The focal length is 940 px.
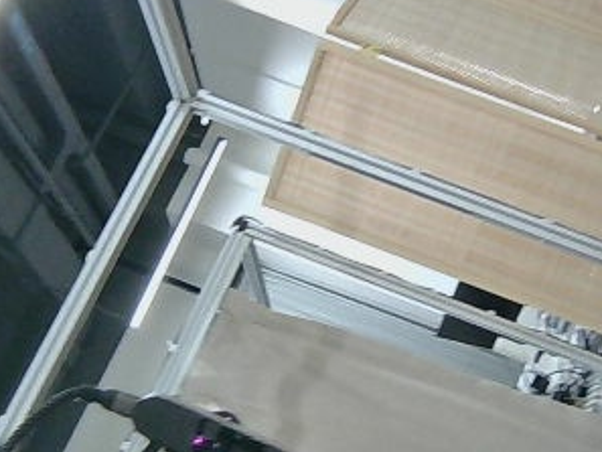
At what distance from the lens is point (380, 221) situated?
6.901 ft

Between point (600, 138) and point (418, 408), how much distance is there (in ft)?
2.43

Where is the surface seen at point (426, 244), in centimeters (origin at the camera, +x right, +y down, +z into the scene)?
(28.2, 4.1, 208.4)

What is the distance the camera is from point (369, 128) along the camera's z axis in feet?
6.83

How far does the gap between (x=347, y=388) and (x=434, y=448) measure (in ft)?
0.77

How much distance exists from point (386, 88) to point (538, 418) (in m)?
0.81

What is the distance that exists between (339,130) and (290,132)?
0.47 metres

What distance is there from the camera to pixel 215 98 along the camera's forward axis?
65.91 inches

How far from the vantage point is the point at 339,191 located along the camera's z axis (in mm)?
2123

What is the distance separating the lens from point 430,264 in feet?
6.80

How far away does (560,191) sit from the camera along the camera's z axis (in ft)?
6.55

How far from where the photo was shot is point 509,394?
2055mm

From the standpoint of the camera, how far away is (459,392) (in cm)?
206.4

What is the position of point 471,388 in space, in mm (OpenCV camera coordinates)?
(382, 365, 2067)

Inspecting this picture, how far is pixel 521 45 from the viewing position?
2238 millimetres

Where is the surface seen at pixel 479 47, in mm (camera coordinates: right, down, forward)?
(428, -429, 2227)

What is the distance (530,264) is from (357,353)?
439 millimetres

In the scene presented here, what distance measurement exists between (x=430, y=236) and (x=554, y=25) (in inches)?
25.62
